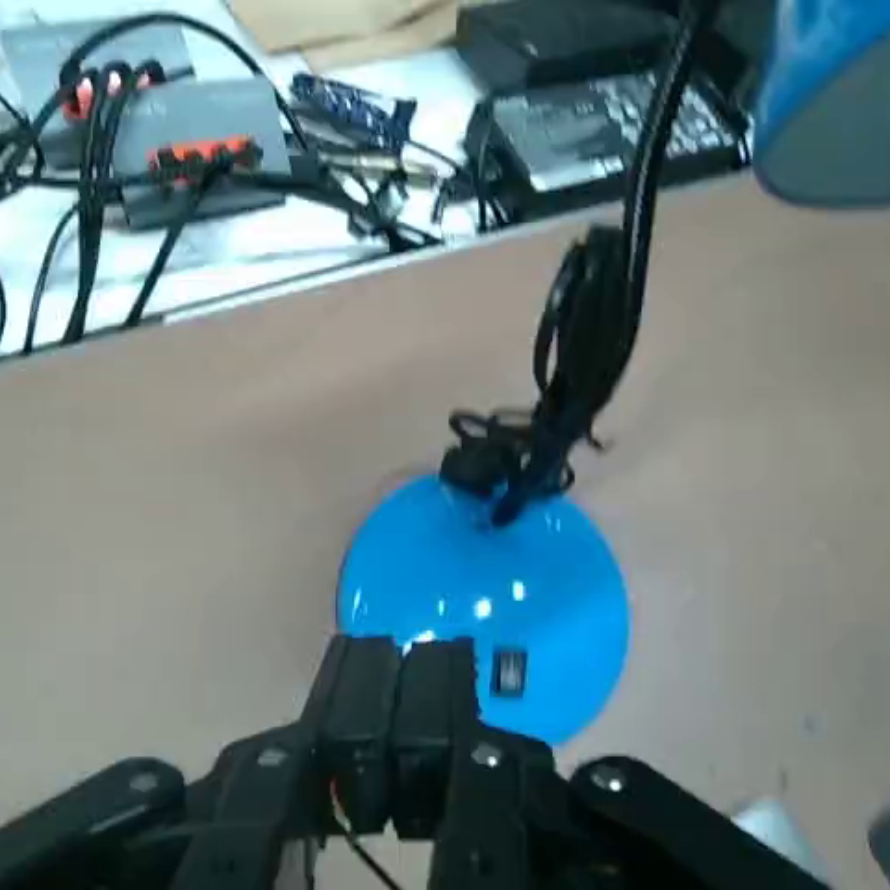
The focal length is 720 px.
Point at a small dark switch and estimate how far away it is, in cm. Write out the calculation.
Location: (507, 673)
Opposite edges: (507, 697), (510, 649)
Size in the image = √((510 - 507)² + (697 - 649)²) = 48 px
True size ≈ 1.9 cm
Distance = focal length × true size / size in the image = 720 × 1.9 / 48 = 28.5 cm
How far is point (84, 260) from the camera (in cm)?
34.7
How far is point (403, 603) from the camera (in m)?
0.328
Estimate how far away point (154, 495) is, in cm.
33.1
